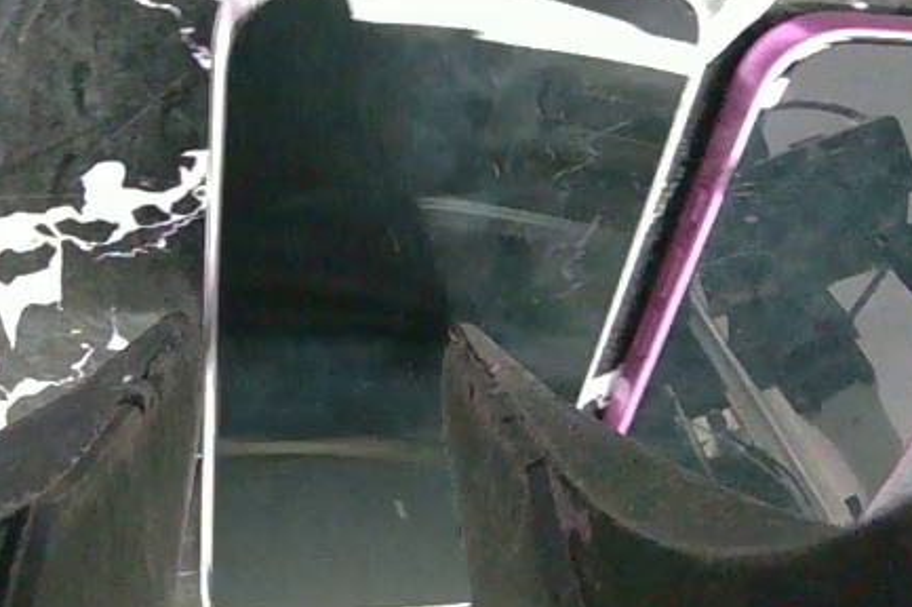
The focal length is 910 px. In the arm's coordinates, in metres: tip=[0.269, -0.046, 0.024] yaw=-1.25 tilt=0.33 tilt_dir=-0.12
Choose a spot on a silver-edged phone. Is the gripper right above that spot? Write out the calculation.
Silver-edged phone: pixel (405, 203)
Going straight down, the gripper lands at: (315, 325)
Gap right in the picture ≈ 0.014 m
Gap up in the picture ≈ 0.024 m
Picture right, in the arm's axes = (cos(yaw), sin(yaw)) = (cos(-1.25), sin(-1.25)) = (0.315, -0.949)
Picture up, in the arm's axes = (-sin(yaw), cos(yaw)) = (0.949, 0.315)
Move = gap right × picture right + gap up × picture up = 0.014 × (0.315, -0.949) + 0.024 × (0.949, 0.315) = (0.027, -0.006) m
Target = tip + move = (0.269, -0.046) + (0.027, -0.006) = (0.296, -0.052) m
Distance to move = √(0.027² + (-0.006)²) = 0.028 m
Lined up (within 0.02 m)? 0.028 ≥ 0.02, so no
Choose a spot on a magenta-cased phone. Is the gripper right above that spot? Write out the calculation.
Magenta-cased phone: pixel (889, 226)
Going straight down, the gripper lands at: (315, 325)
Gap right in the picture ≈ 0.102 m
Gap up in the picture ≈ 0.011 m
Picture right, in the arm's axes = (cos(yaw), sin(yaw)) = (cos(-1.25), sin(-1.25)) = (0.315, -0.949)
Picture up, in the arm's axes = (-sin(yaw), cos(yaw)) = (0.949, 0.315)
Move = gap right × picture right + gap up × picture up = 0.102 × (0.315, -0.949) + 0.011 × (0.949, 0.315) = (0.043, -0.093) m
Target = tip + move = (0.269, -0.046) + (0.043, -0.093) = (0.312, -0.139) m
Distance to move = √(0.043² + (-0.093)²) = 0.102 m
Lined up (within 0.02 m)? 0.102 ≥ 0.02, so no
